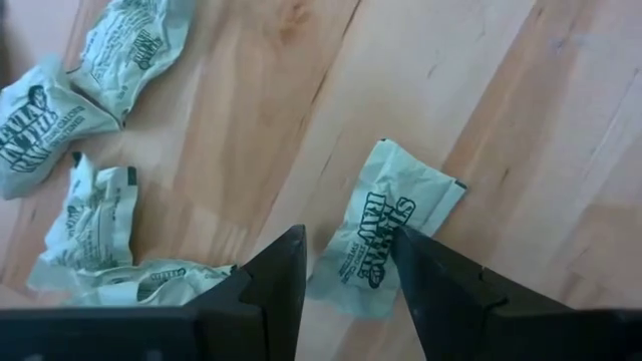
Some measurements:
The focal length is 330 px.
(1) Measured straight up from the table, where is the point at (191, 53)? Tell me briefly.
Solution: Measured up from the table, the point at (191, 53) is at 0.000 metres.
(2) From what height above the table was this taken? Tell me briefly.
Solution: The lens's height over the table is 0.103 metres.
